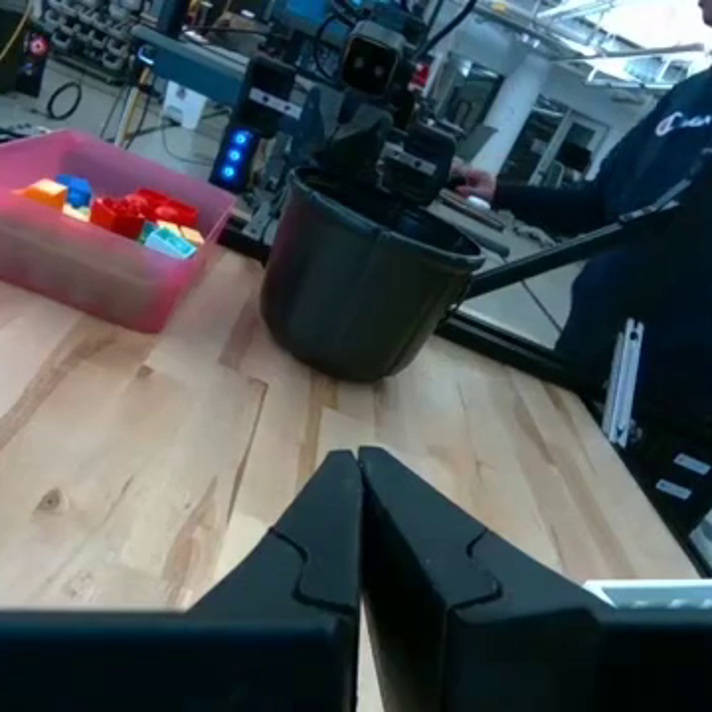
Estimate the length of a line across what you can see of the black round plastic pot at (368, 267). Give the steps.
Real size ≈ 14.9 cm
Opposite edges: (274, 245), (439, 321)
Size in pixels = sqrt((439 - 274)^2 + (321 - 245)^2) = 182 px
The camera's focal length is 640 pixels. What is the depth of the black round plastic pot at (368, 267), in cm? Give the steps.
Depth = focal length * real size / size in pixels = 640 * 14.9 / 182 = 52.4 cm
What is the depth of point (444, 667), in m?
0.061
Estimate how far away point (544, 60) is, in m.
4.013
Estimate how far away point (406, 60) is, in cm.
53.5
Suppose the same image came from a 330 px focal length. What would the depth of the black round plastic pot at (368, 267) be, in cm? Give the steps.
Depth = focal length * real size / size in pixels = 330 * 14.9 / 182 = 27.0 cm
